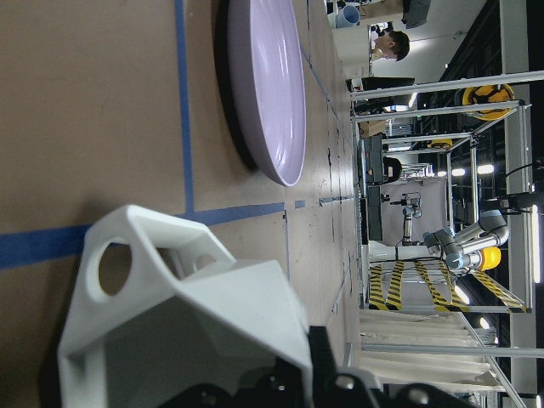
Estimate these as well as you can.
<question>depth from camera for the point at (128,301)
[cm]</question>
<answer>12.6 cm</answer>
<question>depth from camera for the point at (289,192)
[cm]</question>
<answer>47.8 cm</answer>
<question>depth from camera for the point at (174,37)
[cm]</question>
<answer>21.8 cm</answer>
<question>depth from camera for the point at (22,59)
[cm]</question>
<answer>12.3 cm</answer>
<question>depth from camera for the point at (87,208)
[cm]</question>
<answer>14.8 cm</answer>
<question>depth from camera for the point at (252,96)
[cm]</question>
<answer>27.1 cm</answer>
